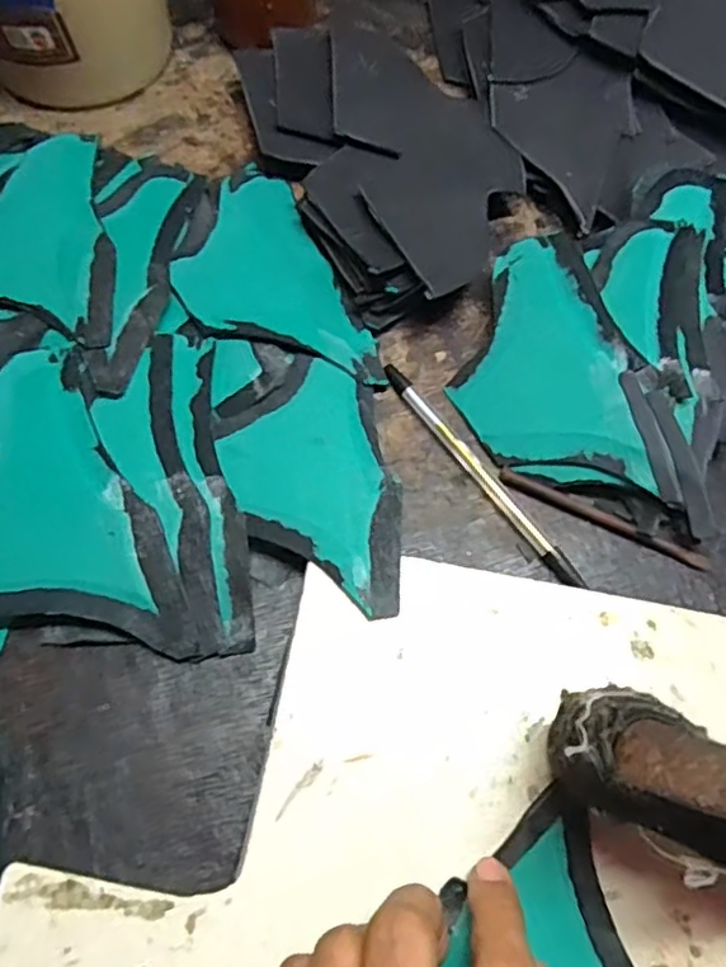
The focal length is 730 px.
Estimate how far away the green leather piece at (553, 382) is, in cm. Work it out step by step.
Edges: (520, 240), (578, 485)
Actual size across the line of sight ≈ 11.9 cm
Apparent size = sqrt((578 - 520)^2 + (485 - 240)^2) = 252 px
Distance from the camera = focal length * actual size / apparent size = 730 * 11.9 / 252 = 34.5 cm
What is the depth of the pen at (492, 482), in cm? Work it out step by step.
Edges: (385, 366), (579, 588)
Actual size across the line of sight ≈ 13.6 cm
Apparent size = sqrt((579 - 385)^2 + (588 - 366)^2) = 295 px
Distance from the camera = focal length * actual size / apparent size = 730 * 13.6 / 295 = 33.7 cm
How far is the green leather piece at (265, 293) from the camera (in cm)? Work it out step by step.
Edges: (257, 174), (375, 385)
Actual size across the line of sight ≈ 12.1 cm
Apparent size = sqrt((375 - 257)^2 + (385 - 174)^2) = 242 px
Distance from the camera = focal length * actual size / apparent size = 730 * 12.1 / 242 = 36.5 cm
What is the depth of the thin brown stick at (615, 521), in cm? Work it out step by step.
Edges: (499, 472), (709, 565)
Actual size across the line of sight ≈ 10.3 cm
Apparent size = sqrt((709 - 499)^2 + (565 - 472)^2) = 230 px
Distance from the camera = focal length * actual size / apparent size = 730 * 10.3 / 230 = 32.7 cm
